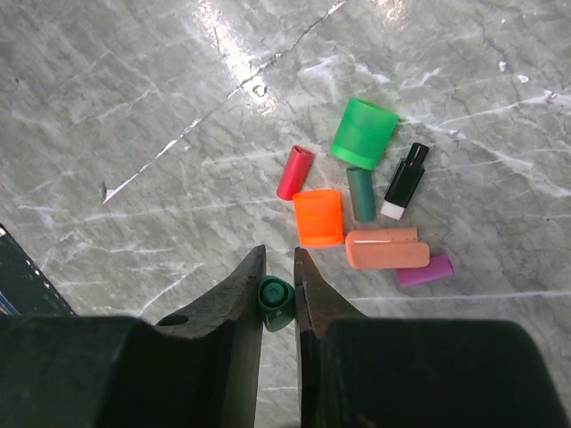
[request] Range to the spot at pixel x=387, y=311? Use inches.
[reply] 8.8 in
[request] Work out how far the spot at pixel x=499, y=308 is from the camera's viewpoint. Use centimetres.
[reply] 20.4 cm
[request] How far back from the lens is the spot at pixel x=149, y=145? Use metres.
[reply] 0.228 m
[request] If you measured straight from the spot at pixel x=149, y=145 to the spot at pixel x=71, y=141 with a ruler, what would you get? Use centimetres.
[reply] 6.4 cm
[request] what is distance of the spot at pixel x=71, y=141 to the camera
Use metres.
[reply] 0.243 m
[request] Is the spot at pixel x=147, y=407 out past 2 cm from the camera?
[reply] Yes
